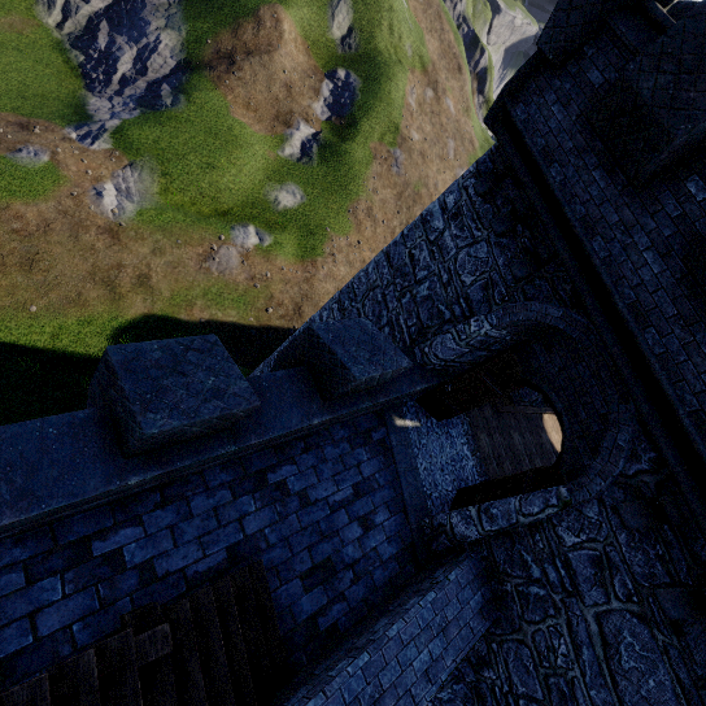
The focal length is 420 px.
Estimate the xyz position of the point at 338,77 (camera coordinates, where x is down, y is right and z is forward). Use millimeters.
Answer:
(-22182, -1195, 32416)

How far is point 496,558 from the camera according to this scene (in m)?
7.24

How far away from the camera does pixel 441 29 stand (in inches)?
1628

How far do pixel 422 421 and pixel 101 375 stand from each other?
263 inches

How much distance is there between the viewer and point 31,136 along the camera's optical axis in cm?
2015

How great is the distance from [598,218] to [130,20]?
35.5 metres

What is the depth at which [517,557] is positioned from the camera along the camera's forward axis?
6.96 meters

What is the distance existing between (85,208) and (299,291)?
35.7 ft

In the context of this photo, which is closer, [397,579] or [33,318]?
[397,579]

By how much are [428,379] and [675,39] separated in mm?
6227

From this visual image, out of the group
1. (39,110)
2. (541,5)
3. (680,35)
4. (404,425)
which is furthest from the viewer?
(541,5)

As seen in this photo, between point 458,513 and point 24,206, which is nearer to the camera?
point 458,513

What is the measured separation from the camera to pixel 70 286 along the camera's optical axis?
55.8ft

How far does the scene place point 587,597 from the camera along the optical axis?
6.10 metres

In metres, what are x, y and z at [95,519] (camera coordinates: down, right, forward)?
(2.07, -3.22, 5.22)

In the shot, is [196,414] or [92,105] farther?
[92,105]

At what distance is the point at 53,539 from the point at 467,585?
603 cm

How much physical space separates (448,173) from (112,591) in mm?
38167

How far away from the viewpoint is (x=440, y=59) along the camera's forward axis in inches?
1577

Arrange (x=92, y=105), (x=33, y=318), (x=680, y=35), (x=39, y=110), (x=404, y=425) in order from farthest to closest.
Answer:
(x=92, y=105)
(x=39, y=110)
(x=33, y=318)
(x=404, y=425)
(x=680, y=35)

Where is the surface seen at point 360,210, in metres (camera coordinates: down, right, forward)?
(-10.13, 0.51, 29.08)

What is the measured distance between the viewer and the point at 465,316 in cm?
820

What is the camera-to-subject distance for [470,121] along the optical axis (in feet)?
135
